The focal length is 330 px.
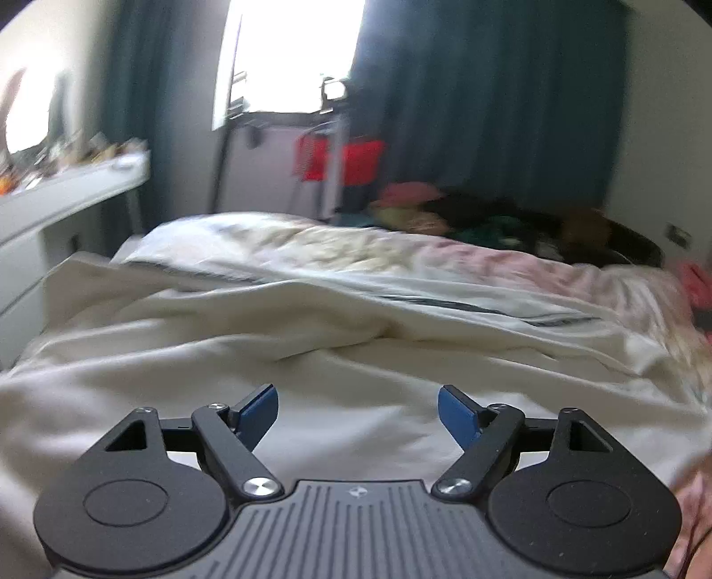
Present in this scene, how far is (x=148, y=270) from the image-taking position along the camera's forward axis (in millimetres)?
338

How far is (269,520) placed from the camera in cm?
5.0

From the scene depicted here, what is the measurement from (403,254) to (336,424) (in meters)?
0.452

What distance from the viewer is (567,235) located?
4.800ft

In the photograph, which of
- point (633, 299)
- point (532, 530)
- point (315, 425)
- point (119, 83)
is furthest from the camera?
point (119, 83)

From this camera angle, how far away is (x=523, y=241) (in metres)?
1.300

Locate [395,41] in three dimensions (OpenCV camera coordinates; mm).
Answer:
(185, -1384, 1281)

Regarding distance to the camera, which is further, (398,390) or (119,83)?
(119,83)

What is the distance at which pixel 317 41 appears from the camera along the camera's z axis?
138.1cm

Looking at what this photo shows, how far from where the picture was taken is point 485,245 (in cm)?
127.2

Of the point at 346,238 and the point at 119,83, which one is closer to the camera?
the point at 346,238

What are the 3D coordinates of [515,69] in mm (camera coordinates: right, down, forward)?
(848, -1323, 1305)

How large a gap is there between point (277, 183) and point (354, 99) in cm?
62.6

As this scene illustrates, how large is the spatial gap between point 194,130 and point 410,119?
1.203 metres

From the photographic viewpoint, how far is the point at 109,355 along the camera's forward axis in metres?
0.246

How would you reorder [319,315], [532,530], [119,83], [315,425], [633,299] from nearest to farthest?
[532,530]
[315,425]
[319,315]
[633,299]
[119,83]

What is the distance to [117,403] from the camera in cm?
18.7

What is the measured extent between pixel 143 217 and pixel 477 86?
1.980 meters

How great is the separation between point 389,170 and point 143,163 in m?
1.318

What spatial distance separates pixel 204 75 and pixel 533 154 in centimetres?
192.2

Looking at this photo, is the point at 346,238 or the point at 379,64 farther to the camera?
the point at 379,64

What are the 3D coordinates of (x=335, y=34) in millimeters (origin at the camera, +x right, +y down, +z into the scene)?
(-134, -1526, 1355)

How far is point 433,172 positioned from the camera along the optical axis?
162.2cm
